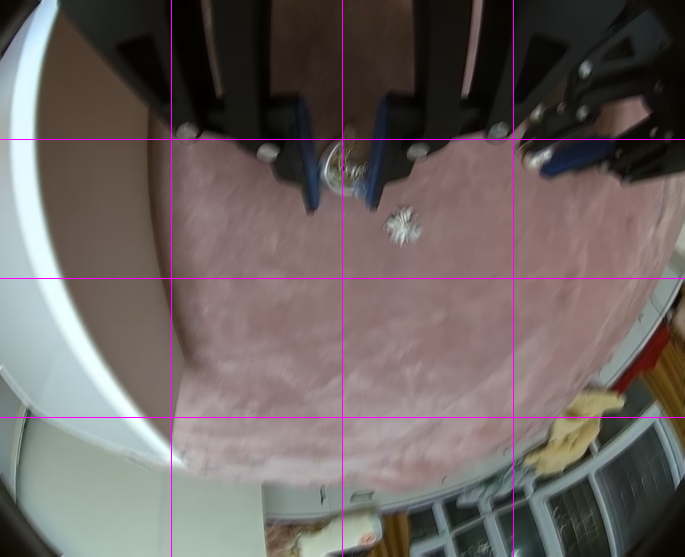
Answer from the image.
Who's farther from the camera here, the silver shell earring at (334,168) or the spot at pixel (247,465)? The spot at pixel (247,465).
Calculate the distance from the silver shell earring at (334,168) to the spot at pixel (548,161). Approx. 140 millimeters.
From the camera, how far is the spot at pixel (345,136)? Approx. 116 millimeters.
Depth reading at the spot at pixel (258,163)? Approx. 119 millimeters.
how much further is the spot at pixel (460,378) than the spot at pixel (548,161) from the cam Approx. 106 millimeters.
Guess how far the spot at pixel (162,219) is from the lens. Approx. 128 millimeters.
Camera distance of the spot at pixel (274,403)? Approx. 232 millimeters.
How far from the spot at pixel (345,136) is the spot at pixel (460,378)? Approx. 229 millimeters.
